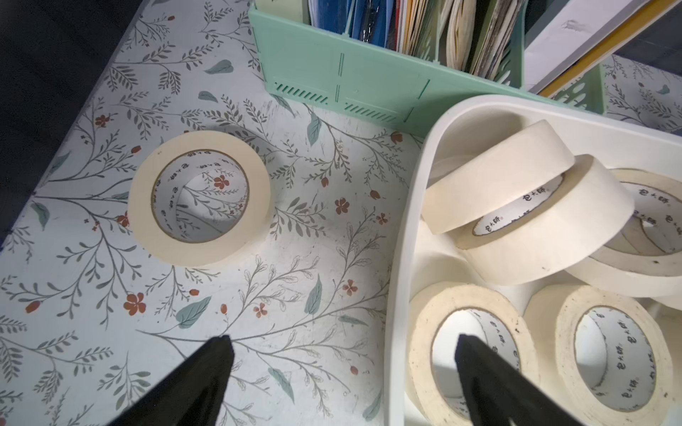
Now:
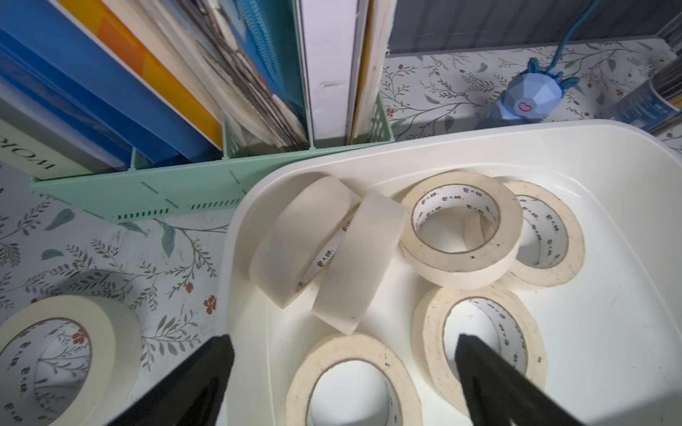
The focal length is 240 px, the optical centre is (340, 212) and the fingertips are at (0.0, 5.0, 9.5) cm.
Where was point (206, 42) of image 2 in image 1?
out of view
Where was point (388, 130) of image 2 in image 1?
[598, 105]
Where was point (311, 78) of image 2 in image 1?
[562, 12]
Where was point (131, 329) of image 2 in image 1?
[273, 195]
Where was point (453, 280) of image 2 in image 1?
[614, 281]
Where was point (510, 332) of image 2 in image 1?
[634, 358]
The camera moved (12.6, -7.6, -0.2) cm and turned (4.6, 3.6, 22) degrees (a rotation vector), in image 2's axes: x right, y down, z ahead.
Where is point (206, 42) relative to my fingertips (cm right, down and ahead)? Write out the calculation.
Same point in image 1: out of view, so can't triangulate
Estimated depth ≈ 15.5 cm
Right of the camera ≈ -8.7 cm
Down from the camera ≈ -10.3 cm
From the fingertips = (right, down, depth) - fingertips = (-8.7, -10.3, 15.5) - (0.0, 5.0, 9.5) = (-8.7, -15.3, 6.0) cm
Would the fingertips close on that exact spot? no
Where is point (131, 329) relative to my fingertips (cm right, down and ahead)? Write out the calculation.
Same point in image 1: (273, 195)
Lens distortion: small
Corrected for the turn = (273, 195) rotated by (-4.6, -3.6, -22) degrees = (259, 243)
Parallax in x = 259 - 131 = 128 px
Pixels from centre = 259 - 340 = -81 px
Depth = (focal length · move right - pixels from centre · move ahead) / parallax = (240 · 12.6 - (-81) · (-0.2)) / 128 = (3024 - 16.2) / 128 = 3007.8 / 128 = 23.5 cm
Right of the camera ≈ -20.7 cm
Down from the camera ≈ 10.8 cm
From the fingertips = (right, down, depth) - fingertips = (-20.7, 10.8, 23.5) - (0.0, 5.0, 9.5) = (-20.7, 5.8, 14.0) cm
Would the fingertips close on that exact spot? no
